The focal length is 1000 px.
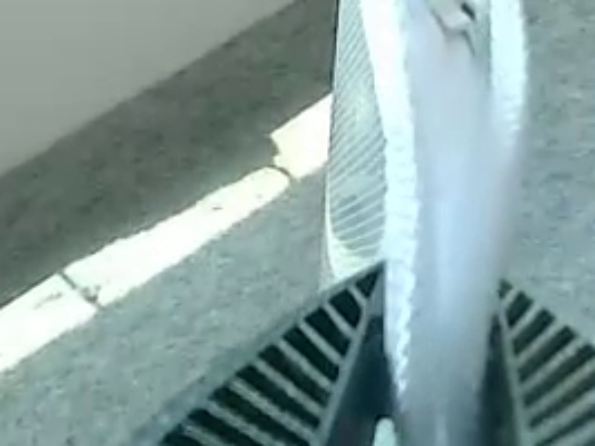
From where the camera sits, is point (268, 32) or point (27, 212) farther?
point (268, 32)

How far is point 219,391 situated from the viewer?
0.368ft

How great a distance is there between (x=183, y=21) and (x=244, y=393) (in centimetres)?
45.5

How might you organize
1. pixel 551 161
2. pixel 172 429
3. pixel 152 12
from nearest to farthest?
pixel 172 429
pixel 551 161
pixel 152 12

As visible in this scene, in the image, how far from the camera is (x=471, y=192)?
0.125 m

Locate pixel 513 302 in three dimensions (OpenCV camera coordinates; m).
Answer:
(0.027, 0.010, 0.125)

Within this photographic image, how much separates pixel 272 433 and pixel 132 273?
33.5cm

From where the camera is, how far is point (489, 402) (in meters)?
0.120

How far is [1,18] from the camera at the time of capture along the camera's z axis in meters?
0.499

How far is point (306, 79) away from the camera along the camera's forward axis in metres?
0.503

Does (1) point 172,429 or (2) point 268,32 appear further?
(2) point 268,32

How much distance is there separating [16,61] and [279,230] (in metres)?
0.177

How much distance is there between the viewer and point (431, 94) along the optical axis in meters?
0.124

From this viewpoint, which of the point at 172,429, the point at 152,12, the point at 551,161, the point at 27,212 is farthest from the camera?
the point at 152,12

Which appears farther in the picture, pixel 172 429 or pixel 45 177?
pixel 45 177

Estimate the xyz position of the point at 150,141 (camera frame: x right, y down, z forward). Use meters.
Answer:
(-0.071, -0.040, 0.506)

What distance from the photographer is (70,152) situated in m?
0.524

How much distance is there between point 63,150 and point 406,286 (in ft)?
1.406

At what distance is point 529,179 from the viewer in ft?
1.279

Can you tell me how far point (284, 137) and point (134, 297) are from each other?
0.102 metres

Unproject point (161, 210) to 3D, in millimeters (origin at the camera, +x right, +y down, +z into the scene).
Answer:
(-59, -6, 460)

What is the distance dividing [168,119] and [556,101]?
0.199 m

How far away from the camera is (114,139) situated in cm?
51.9
